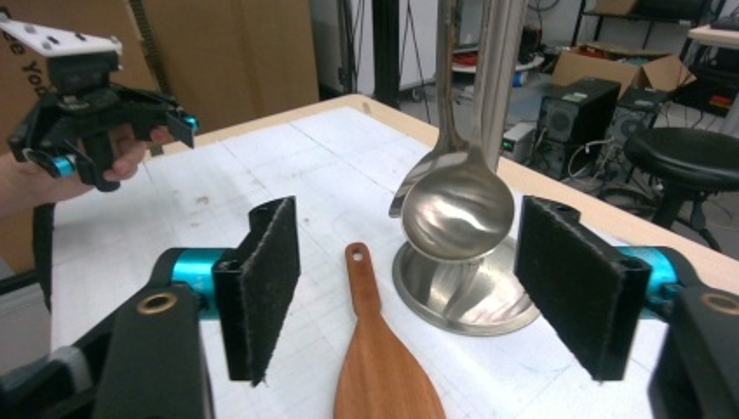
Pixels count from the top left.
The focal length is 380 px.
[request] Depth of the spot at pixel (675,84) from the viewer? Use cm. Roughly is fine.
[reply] ~215 centimetres
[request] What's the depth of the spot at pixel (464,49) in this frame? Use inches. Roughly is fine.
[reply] ~109 inches
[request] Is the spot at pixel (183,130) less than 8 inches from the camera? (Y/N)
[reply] N
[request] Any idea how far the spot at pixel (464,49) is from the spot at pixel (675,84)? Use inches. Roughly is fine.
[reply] ~51 inches
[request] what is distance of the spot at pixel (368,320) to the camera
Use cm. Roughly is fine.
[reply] ~32 centimetres
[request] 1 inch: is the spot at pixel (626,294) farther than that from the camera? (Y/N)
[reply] Y
